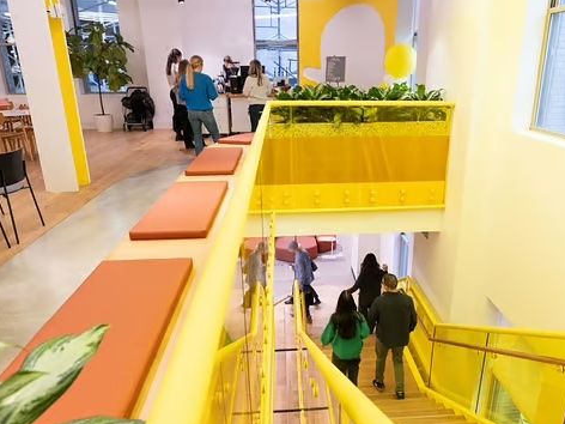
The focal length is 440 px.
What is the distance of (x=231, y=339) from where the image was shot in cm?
130

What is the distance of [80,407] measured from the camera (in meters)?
1.31

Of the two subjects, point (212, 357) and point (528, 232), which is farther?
point (528, 232)

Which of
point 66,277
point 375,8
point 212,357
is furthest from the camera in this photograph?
point 375,8

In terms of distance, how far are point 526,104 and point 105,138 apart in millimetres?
9543

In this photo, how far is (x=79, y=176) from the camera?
6.45 m

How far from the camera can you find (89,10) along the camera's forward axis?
41.1 feet

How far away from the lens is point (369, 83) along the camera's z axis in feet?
35.5

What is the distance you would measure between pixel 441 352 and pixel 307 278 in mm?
3230

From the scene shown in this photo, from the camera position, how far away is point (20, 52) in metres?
5.74

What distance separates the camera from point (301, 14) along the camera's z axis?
36.8 ft

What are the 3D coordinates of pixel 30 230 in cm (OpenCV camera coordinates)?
(-263, 19, 458)

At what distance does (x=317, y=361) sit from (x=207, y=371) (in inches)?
59.6

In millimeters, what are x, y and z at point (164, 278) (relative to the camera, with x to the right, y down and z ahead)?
(-566, 319, 2105)

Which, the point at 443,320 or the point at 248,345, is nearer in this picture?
the point at 248,345

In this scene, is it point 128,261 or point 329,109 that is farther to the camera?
point 329,109

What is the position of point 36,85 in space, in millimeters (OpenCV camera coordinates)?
(-3302, -1695, 5870)

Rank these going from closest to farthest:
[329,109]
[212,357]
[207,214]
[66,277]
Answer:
[212,357]
[207,214]
[66,277]
[329,109]

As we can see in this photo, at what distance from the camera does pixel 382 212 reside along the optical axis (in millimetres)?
6336

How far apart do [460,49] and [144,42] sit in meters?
9.23

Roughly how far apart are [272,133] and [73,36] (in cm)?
836

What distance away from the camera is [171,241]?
271 cm

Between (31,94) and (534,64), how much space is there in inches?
240
